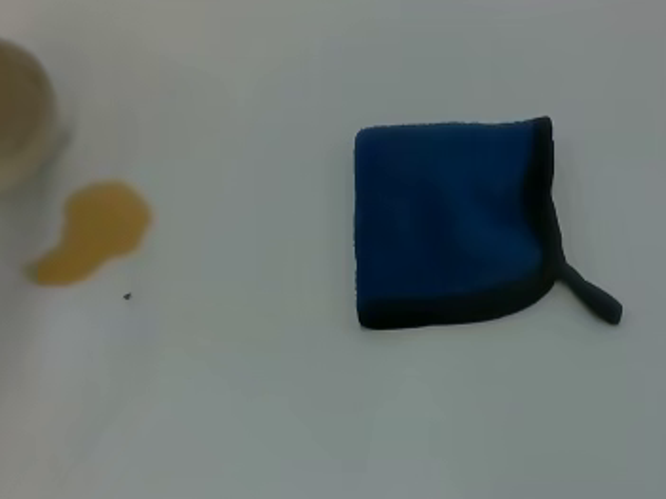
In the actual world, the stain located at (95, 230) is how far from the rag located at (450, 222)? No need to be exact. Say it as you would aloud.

Seven inches.

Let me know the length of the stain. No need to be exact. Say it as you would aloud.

Three inches.

